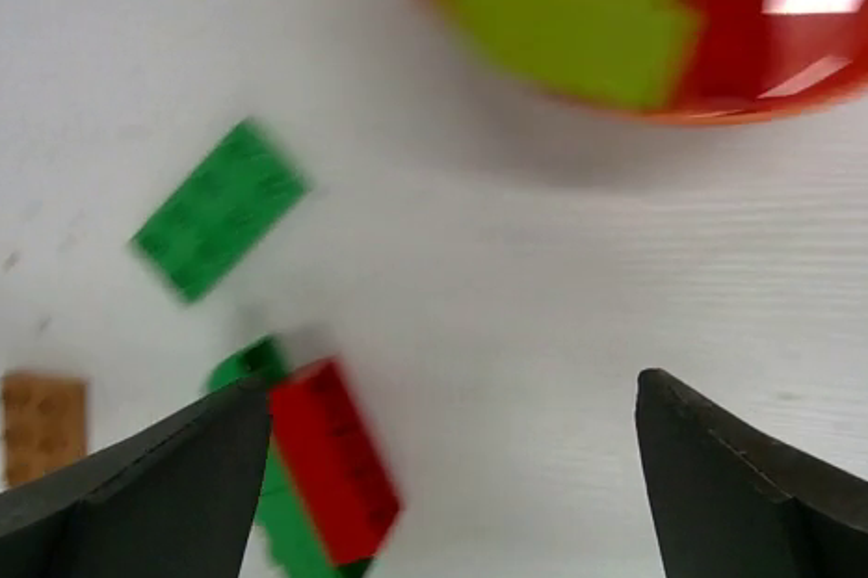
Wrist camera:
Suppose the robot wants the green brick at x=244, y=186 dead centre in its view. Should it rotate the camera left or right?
Left.
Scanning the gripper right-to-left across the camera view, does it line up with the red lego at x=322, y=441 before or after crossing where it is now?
After.
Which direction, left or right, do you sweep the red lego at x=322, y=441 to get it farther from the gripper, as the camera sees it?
Left.
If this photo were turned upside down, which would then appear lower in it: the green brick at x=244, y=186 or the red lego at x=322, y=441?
The green brick.
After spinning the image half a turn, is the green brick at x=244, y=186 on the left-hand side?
No.
